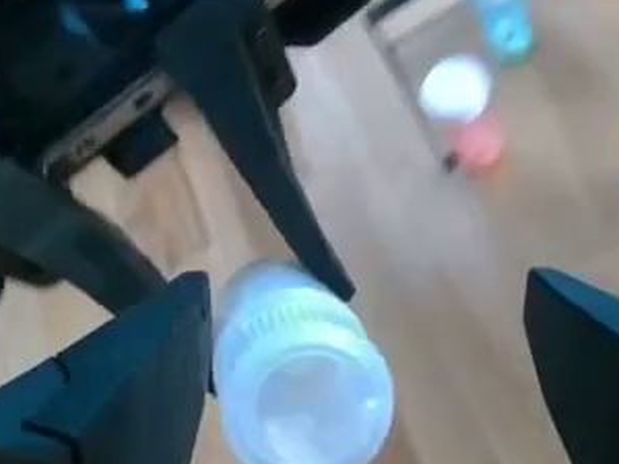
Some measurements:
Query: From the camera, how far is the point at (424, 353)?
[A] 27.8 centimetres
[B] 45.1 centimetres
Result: [B] 45.1 centimetres
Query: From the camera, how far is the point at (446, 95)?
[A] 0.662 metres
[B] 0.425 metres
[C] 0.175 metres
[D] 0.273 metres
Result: [D] 0.273 metres
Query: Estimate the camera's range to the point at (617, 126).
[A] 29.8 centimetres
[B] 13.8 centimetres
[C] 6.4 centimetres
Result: [A] 29.8 centimetres
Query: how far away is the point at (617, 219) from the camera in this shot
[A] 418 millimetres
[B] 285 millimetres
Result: [B] 285 millimetres
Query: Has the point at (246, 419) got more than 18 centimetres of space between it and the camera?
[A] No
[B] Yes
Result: [A] No
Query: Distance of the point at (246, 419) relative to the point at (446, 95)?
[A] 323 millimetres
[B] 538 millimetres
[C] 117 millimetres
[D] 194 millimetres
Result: [D] 194 millimetres
